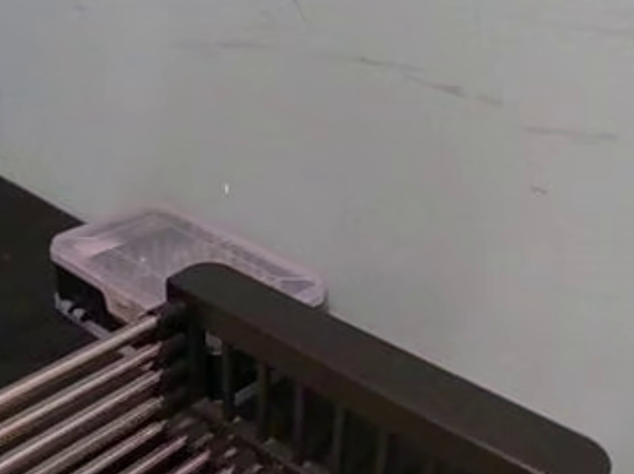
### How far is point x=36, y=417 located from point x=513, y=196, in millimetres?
230 mm

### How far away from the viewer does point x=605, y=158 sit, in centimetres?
32.6 cm

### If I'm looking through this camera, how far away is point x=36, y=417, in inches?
12.7 in

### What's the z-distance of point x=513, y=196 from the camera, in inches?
14.2 in

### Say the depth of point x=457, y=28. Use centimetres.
35.6 cm

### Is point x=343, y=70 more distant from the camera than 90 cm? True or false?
False

